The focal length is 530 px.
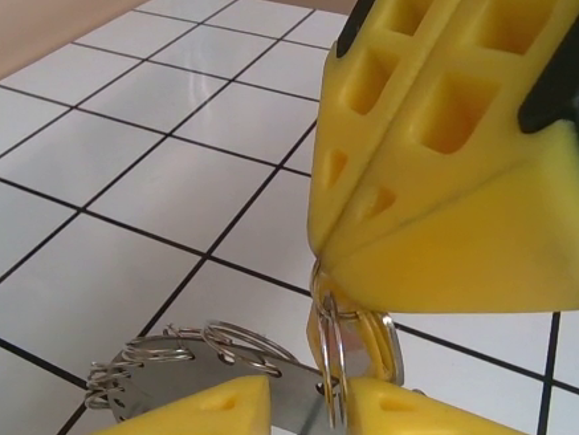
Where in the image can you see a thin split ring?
(334, 346)

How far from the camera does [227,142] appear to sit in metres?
0.414

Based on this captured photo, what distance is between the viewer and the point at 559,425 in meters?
0.241

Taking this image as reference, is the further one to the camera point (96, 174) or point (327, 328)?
point (96, 174)

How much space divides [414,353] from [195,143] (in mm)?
236

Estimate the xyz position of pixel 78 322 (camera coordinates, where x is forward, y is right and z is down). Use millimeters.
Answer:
(289, -115, 58)

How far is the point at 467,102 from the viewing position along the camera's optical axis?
2.72 inches

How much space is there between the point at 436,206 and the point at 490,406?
0.221 meters

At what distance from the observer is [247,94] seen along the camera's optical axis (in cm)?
46.9

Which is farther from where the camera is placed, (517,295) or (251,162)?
(251,162)

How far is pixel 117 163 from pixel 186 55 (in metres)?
0.184

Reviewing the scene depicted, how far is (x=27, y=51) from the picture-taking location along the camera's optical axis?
1.792ft

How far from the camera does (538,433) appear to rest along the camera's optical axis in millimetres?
239

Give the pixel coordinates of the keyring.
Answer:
[176, 360]

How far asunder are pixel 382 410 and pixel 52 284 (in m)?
0.277

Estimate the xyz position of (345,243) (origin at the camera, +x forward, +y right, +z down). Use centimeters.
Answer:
(7.6, 0.8, 0.4)

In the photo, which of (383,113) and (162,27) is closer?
(383,113)

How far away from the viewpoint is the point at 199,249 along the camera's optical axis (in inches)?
12.90

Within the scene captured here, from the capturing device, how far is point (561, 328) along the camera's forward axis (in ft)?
0.921
